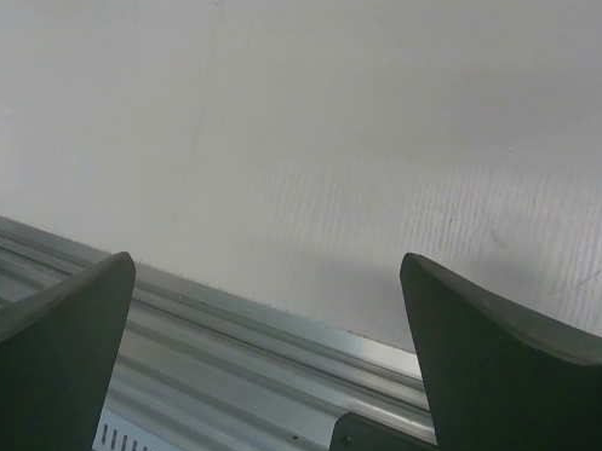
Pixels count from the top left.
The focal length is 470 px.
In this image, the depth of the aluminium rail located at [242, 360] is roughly 35.2 cm.
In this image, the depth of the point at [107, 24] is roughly 42.1 cm.
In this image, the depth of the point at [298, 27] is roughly 34.5 cm.
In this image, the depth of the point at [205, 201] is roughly 37.0 cm.
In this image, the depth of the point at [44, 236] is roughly 44.1 cm.
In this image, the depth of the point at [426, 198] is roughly 30.5 cm.
